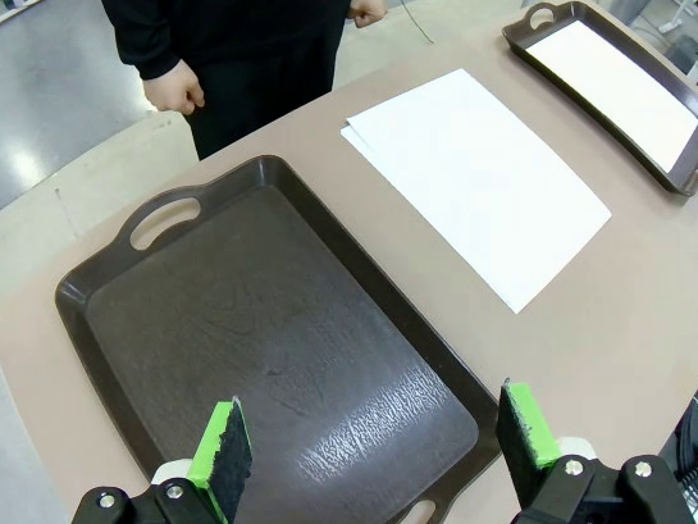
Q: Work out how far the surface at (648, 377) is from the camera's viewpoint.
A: 444 millimeters
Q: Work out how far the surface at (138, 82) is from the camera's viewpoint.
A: 1708 millimeters
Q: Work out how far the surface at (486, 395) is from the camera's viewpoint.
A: 409 millimeters
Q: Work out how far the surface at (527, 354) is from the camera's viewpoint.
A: 449 millimeters
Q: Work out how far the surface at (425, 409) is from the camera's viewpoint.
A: 416 millimeters
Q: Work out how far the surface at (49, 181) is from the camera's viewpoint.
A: 1502 millimeters
